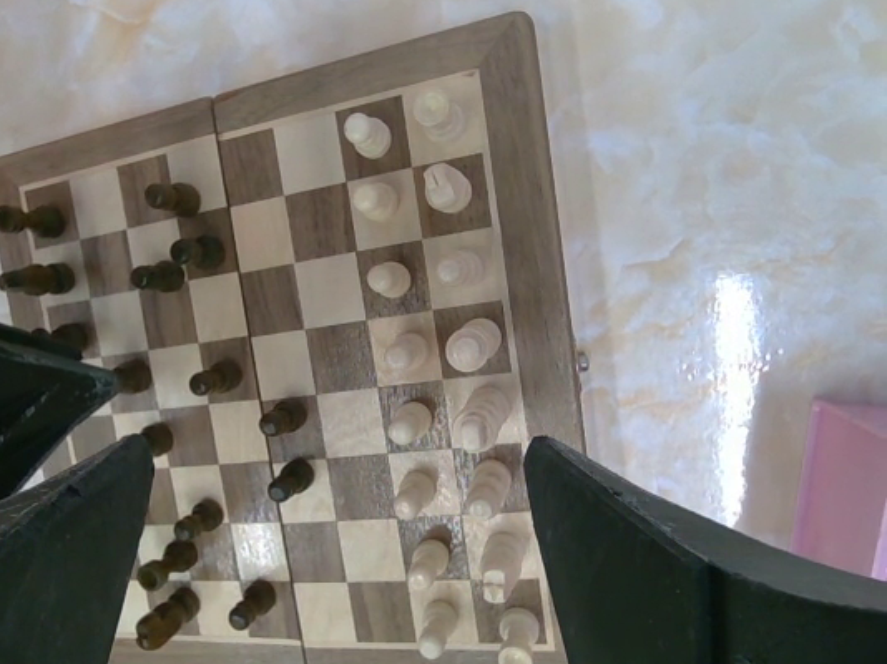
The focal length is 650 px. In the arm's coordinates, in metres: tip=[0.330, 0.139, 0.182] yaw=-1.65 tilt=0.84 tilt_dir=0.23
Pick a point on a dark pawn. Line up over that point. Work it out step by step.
Dark pawn: at (294, 480)
Going straight down, the gripper lands at: (449, 383)
Offset right in the picture ≈ -0.068 m
Offset up in the picture ≈ -0.046 m
Picture right, in the arm's axes = (cos(yaw), sin(yaw)) = (cos(-1.65), sin(-1.65)) = (-0.079, -0.997)
Picture up, in the arm's axes = (-sin(yaw), cos(yaw)) = (0.997, -0.079)
Move = offset right * picture right + offset up * picture up = -0.068 * (-0.079, -0.997) + (-0.046) * (0.997, -0.079) = (-0.040, 0.071) m
Goal = tip + move = (0.330, 0.139) + (-0.040, 0.071) = (0.290, 0.210) m
Distance to move = sqrt((-0.040)^2 + 0.071^2) = 0.081 m
Lined up before the move (within 0.02 m)? 0.081 >= 0.02, so no
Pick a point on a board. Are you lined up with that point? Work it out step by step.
Board: at (298, 316)
Going straight down, the gripper lands at: (449, 383)
Offset right in the picture ≈ -0.070 m
Offset up in the picture ≈ 0.029 m
Picture right, in the arm's axes = (cos(yaw), sin(yaw)) = (cos(-1.65), sin(-1.65)) = (-0.079, -0.997)
Picture up, in the arm's axes = (-sin(yaw), cos(yaw)) = (0.997, -0.079)
Move = offset right * picture right + offset up * picture up = -0.070 * (-0.079, -0.997) + 0.029 * (0.997, -0.079) = (0.034, 0.067) m
Goal = tip + move = (0.330, 0.139) + (0.034, 0.067) = (0.364, 0.206) m
Distance to move = sqrt(0.034^2 + 0.067^2) = 0.075 m
Lined up (within 0.02 m)? 0.075 >= 0.02, so no
